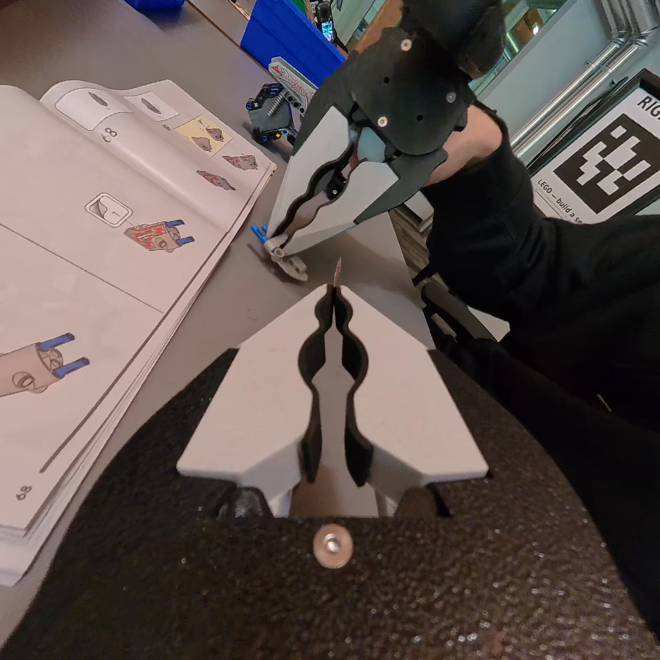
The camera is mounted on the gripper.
[request] closest to cam between pixel (336, 115) and pixel (491, 46)?
[reply] Pixel (491, 46).
[request] Say the depth of pixel (225, 480). In centimeters, please.
[reply] 6.4 cm.
[request] What's the depth to pixel (451, 419), in centimeters?
[reply] 7.6 cm.
[request] Is pixel (603, 17) less than 500 cm away from where the picture was taken? Answer yes or no.
[reply] Yes.
[request] the depth at pixel (362, 436), in centimeters?
[reply] 7.2 cm.
[request] Please tell me the depth of pixel (448, 199) as seen from the camera. In centimeters, please.
[reply] 31.3 cm.
